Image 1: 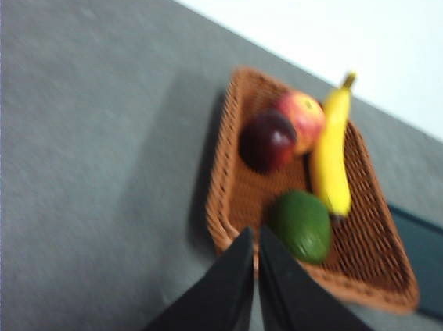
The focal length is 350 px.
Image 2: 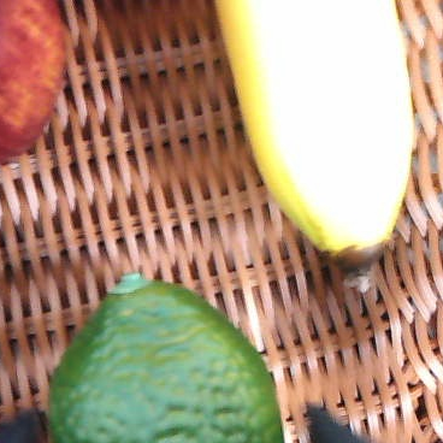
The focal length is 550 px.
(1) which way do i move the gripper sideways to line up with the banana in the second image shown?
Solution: right
